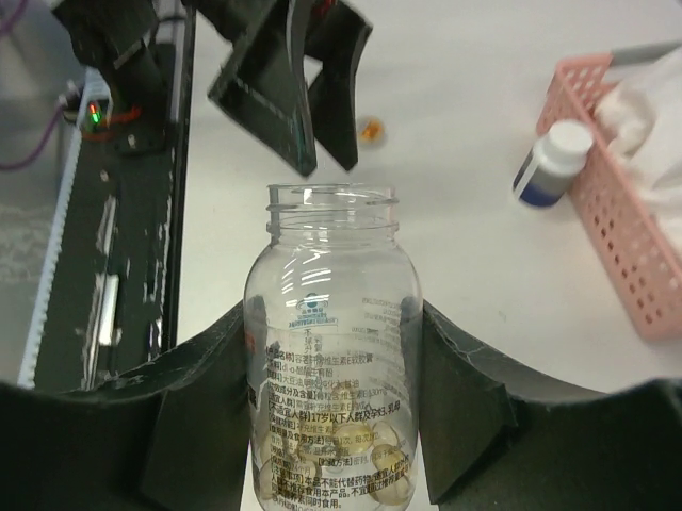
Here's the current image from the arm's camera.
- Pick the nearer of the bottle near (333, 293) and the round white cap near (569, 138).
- the bottle
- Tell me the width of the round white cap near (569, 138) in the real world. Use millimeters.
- 38 millimeters
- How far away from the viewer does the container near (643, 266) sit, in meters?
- 0.354 meters
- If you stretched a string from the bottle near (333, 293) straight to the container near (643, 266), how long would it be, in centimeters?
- 36.4 centimeters
